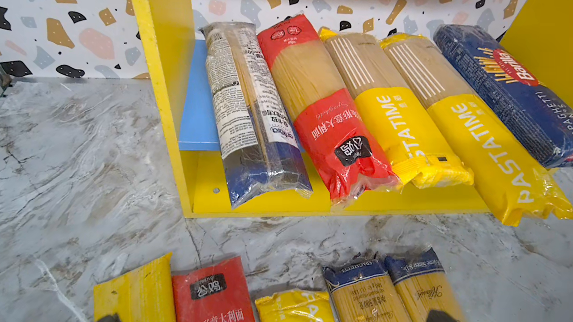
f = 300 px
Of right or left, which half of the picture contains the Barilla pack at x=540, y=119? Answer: right
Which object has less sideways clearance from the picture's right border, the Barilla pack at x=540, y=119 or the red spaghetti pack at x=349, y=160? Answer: the Barilla pack
